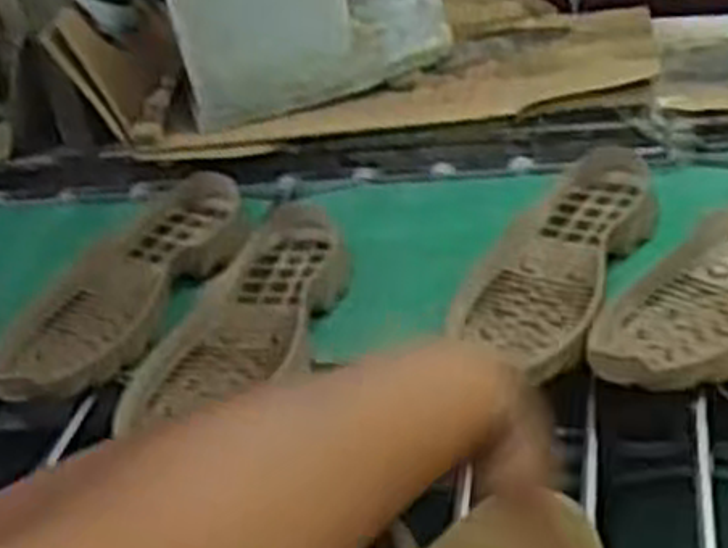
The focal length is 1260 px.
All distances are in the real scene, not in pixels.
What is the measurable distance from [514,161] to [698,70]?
0.607 feet

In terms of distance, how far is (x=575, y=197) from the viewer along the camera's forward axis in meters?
0.98

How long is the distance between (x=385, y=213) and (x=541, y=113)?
172 mm

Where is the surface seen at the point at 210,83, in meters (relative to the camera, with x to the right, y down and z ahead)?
(-0.132, -0.165, 1.111)

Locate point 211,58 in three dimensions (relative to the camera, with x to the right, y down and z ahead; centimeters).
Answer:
(-13.0, -18.5, 110.4)

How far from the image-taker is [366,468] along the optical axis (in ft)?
1.20

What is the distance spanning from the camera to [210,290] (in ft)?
3.12

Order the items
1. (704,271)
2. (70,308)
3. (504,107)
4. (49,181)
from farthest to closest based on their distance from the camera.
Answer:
(49,181) > (504,107) > (70,308) > (704,271)

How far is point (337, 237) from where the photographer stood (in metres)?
0.97

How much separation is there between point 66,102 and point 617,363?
0.60 meters

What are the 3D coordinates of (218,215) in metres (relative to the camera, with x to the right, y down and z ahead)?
(-0.119, -0.048, 1.049)

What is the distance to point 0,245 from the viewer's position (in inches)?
41.87

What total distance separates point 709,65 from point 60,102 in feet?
1.91

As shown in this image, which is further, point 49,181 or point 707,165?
point 49,181

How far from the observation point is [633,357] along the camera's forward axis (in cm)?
81.3

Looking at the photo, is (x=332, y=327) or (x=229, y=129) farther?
(x=229, y=129)

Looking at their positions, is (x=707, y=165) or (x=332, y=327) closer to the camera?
(x=332, y=327)

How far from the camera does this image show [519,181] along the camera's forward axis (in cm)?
107.1

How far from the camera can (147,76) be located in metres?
1.22

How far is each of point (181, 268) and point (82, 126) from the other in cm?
24.9

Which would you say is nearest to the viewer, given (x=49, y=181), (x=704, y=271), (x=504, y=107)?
(x=704, y=271)

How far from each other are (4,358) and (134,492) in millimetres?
633

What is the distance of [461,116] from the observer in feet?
3.65
